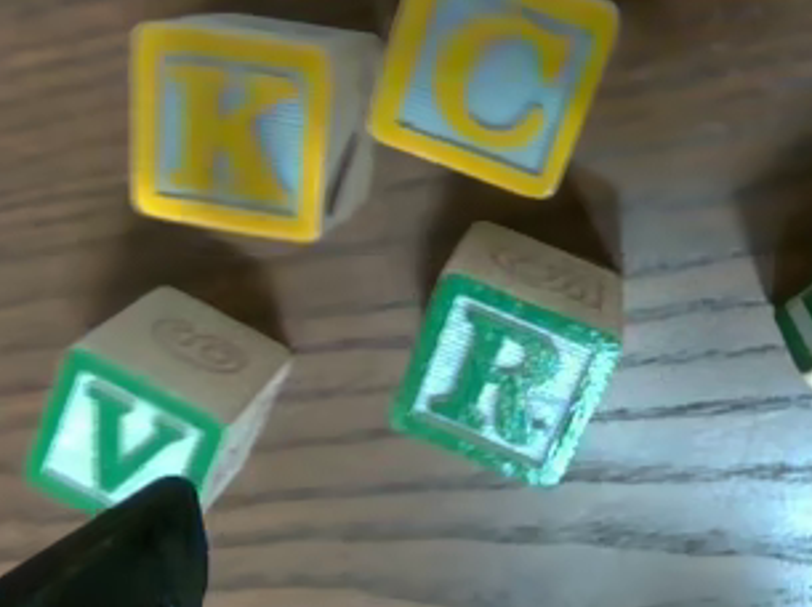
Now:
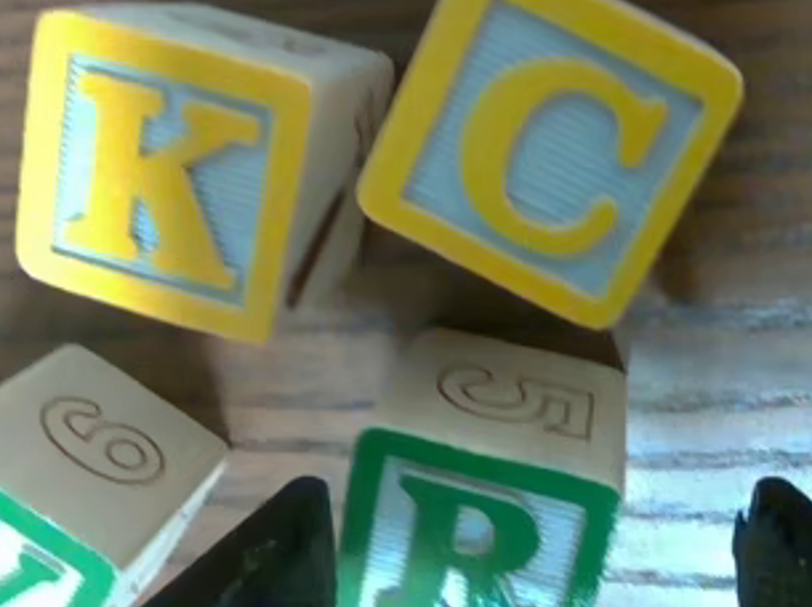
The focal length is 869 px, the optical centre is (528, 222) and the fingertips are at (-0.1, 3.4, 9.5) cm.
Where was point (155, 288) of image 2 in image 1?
[235, 211]
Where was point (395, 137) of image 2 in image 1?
[387, 83]
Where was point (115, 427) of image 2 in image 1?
[206, 337]
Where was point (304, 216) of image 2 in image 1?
[333, 147]
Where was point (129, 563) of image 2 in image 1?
[232, 422]
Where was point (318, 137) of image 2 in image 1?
[335, 90]
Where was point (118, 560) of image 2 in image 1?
[225, 420]
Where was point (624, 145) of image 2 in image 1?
[543, 67]
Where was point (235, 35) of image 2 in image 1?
[267, 28]
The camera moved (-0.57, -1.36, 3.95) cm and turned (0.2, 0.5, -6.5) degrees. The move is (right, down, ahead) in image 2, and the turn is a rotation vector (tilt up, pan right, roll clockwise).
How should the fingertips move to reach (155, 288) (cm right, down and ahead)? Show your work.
Match in image 1: (235, 211)
Lens distortion: small
Corrected for the turn = (235, 211) rotated by (-0.2, -0.5, 6.5) degrees = (230, 180)
Parallax in y = 180 - 288 = -108 px
Pixels from centre = 180 - 222 = -42 px
Depth = (focal length * move down - pixels from centre * move ahead) / parallax = (869 * (-1.36) - (-42) * 3.95) / (-108) = (-1181.84 - (-165.9)) / (-108) = -1015.94 / (-108) = 9.4 cm
Right of the camera = (x - centre x) * depth / focal length = (155 - 528) * 9.4 / 869 = -4.0 cm
Down from the camera = (y - centre y) * depth / focal length = (288 - 222) * 9.4 / 869 = 0.7 cm
From the fingertips = (right, down, depth) - fingertips = (-4.0, 0.7, 9.4) - (-0.1, 3.4, 9.5) = (-3.9, -2.7, -0.1) cm
Would closing now pinch that exact spot? no
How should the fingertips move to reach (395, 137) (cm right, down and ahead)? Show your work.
Match in image 1: (387, 83)
Lens distortion: small
Corrected for the turn = (387, 83) rotated by (-0.2, -0.5, 6.5) degrees = (396, 70)
Parallax in y = 70 - 137 = -67 px
Pixels from centre = 70 - 222 = -152 px
Depth = (focal length * move down - pixels from centre * move ahead) / parallax = (869 * (-1.36) - (-152) * 3.95) / (-67) = (-1181.84 - (-600.4)) / (-67) = -581.44 / (-67) = 8.7 cm
Right of the camera = (x - centre x) * depth / focal length = (395 - 528) * 8.7 / 869 = -1.3 cm
Down from the camera = (y - centre y) * depth / focal length = (137 - 222) * 8.7 / 869 = -0.9 cm
From the fingertips = (right, down, depth) - fingertips = (-1.3, -0.9, 8.7) - (-0.1, 3.4, 9.5) = (-1.2, -4.3, -0.8) cm
Would closing now pinch that exact spot? no
